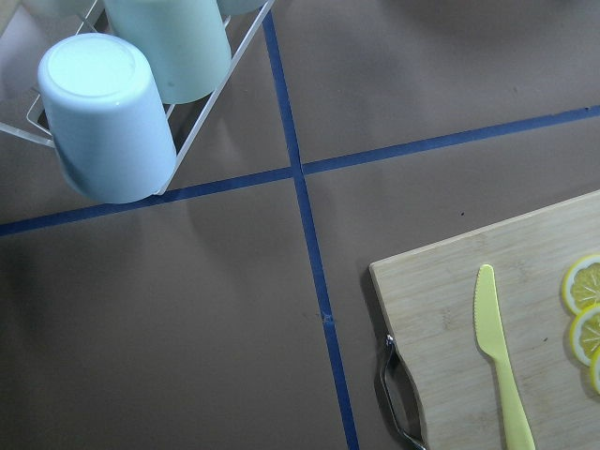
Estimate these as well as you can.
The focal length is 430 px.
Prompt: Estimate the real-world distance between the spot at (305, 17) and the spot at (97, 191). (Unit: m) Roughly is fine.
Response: 0.24

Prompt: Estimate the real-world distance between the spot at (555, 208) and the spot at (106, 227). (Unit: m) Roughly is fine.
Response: 0.39

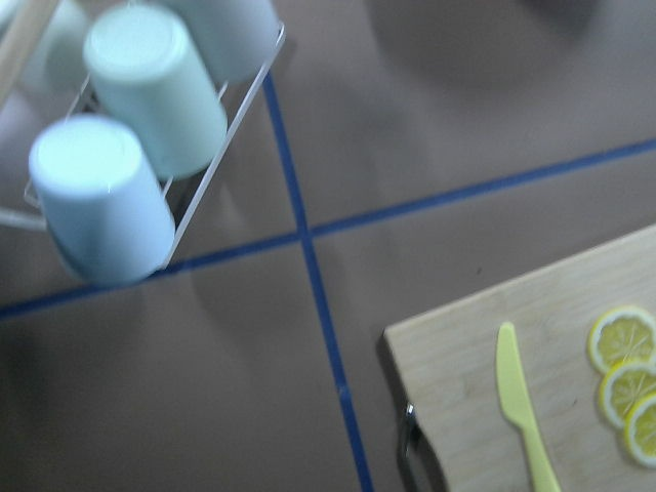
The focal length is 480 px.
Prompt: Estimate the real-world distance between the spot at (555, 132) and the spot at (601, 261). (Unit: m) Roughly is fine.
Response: 0.12

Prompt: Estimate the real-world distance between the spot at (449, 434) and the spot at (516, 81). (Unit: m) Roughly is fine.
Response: 0.31

